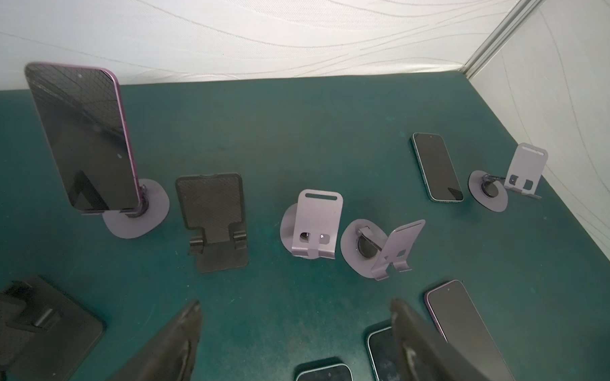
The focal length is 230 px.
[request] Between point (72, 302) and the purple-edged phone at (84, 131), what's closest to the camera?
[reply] It's the purple-edged phone at (84, 131).
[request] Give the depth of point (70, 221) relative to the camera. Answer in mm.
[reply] Close to 296 mm.
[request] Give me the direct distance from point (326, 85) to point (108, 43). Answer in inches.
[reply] 16.0 in or so.
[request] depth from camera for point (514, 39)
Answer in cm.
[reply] That's 57.4 cm.
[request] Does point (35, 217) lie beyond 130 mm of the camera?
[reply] Yes.
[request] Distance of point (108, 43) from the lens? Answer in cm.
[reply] 35.6 cm or so.
